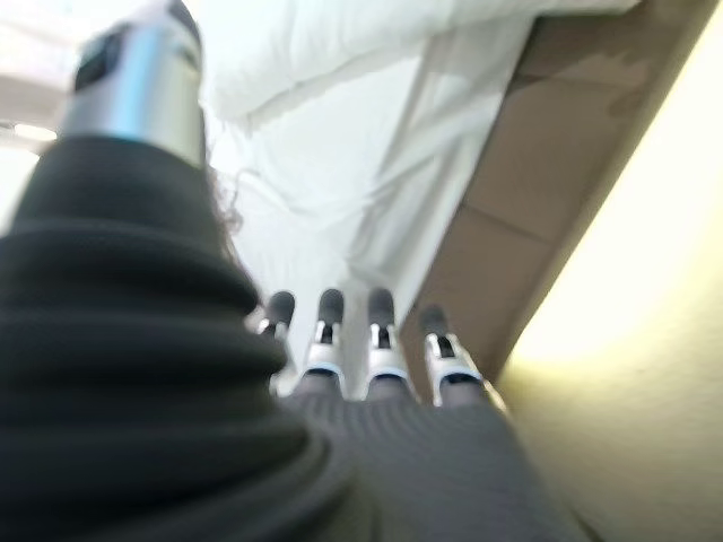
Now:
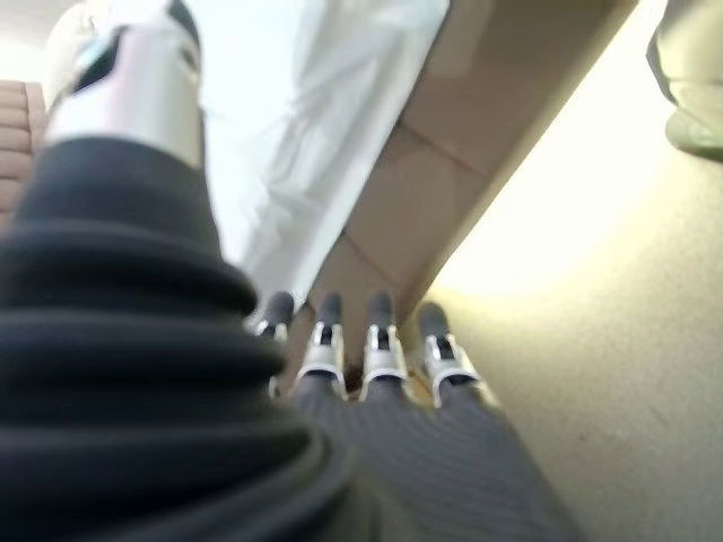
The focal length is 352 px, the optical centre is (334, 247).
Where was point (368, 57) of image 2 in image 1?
[432, 155]
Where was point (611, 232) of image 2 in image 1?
[696, 295]
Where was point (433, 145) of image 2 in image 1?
[496, 220]
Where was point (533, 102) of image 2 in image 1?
[588, 178]
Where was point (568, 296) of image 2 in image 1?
[666, 366]
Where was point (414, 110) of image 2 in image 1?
[474, 193]
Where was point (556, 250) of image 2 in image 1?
[641, 317]
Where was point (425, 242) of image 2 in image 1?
[500, 309]
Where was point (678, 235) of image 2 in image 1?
out of view
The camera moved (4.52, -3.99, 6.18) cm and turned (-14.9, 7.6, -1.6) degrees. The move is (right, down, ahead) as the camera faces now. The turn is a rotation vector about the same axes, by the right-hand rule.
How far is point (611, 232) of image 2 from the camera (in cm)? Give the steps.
Same point in image 1: (696, 295)
Lens distortion: too large to triangulate
Depth ≈ 53.6 cm
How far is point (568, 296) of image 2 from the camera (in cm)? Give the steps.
Same point in image 1: (666, 366)
Lens distortion: too large to triangulate
Depth ≈ 57.5 cm
